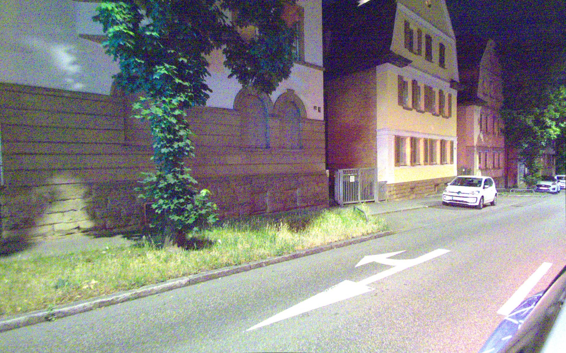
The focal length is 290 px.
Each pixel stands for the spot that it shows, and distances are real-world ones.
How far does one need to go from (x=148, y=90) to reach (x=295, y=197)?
684cm

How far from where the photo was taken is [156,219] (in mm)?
4956

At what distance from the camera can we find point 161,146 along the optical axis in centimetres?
474

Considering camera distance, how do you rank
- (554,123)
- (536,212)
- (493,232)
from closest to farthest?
(493,232) < (536,212) < (554,123)

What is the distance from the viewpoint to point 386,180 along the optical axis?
14.6 meters

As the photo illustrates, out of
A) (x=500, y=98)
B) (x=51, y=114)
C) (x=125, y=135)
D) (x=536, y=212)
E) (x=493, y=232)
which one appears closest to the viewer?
(x=51, y=114)

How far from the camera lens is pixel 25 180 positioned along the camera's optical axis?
5750 mm

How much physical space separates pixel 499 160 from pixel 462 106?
792 cm

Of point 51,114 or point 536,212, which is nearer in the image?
point 51,114

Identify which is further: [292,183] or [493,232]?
[292,183]

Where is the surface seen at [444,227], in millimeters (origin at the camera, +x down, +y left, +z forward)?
(1481, -4630, 8201)

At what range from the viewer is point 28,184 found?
5787mm

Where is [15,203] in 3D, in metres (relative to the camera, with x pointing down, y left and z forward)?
(0.56, 5.06, 5.62)

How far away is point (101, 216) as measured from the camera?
6576 mm

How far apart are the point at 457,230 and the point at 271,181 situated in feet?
18.3

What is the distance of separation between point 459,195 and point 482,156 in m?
14.0

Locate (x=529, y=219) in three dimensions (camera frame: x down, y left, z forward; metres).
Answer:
(1.52, -8.40, 9.84)

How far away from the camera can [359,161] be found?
1599 centimetres

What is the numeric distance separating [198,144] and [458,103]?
19608 millimetres

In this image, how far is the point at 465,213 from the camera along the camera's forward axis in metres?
11.4

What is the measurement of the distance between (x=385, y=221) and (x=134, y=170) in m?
7.17

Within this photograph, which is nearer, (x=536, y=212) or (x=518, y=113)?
(x=536, y=212)

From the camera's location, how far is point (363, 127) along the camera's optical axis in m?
15.7
